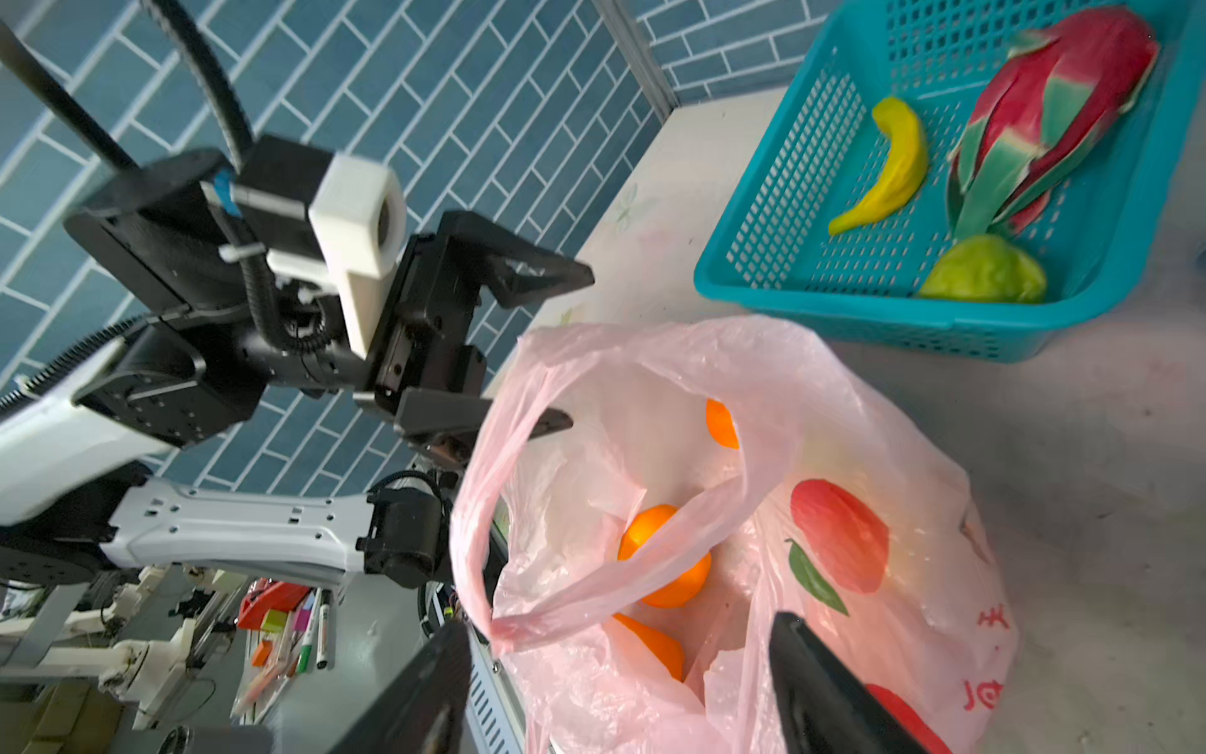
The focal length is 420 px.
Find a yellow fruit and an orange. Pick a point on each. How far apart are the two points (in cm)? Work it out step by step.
Yellow fruit: at (902, 176), depth ≈ 38.7 cm
Orange: at (672, 650), depth ≈ 33.2 cm
Gap in the image plane ≈ 43.3 cm
Depth gap = 38.7 - 33.2 = 5.5 cm
Straight-line distance = √(gap in the image plane² + depth gap²) = √(43.3² + 5.5²) = 43.6 cm
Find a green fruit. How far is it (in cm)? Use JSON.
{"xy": [986, 271], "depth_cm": 27.2}
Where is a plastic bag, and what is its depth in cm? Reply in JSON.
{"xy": [885, 572], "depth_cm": 20.5}
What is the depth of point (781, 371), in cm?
20.1
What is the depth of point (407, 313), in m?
0.208
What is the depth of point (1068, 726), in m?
0.219
